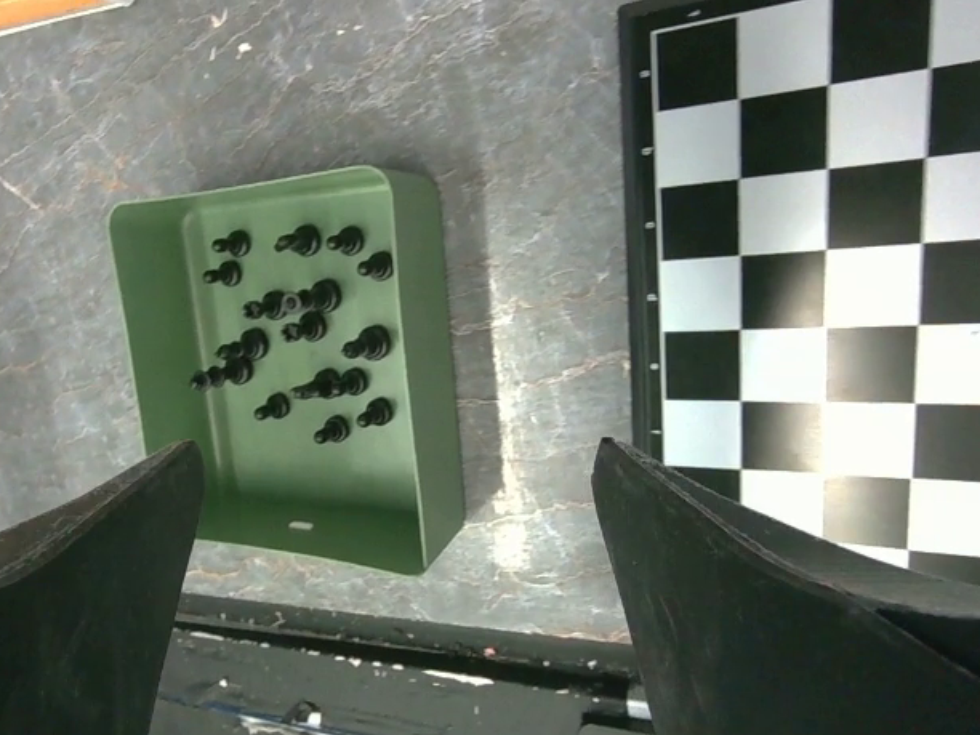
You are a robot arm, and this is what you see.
### With respect to the small pawn near 226,274, does a leftward slide of the gripper in the camera image move it toward it or away from it?
Toward it

### To retreat from the board near 859,122, should a gripper at the image's centre head right or left in the picture?
Left

### A crop window is centered on the black pawn near 377,266. To re-center it on the small pawn near 226,274, which way should it slide, right or left?
Left

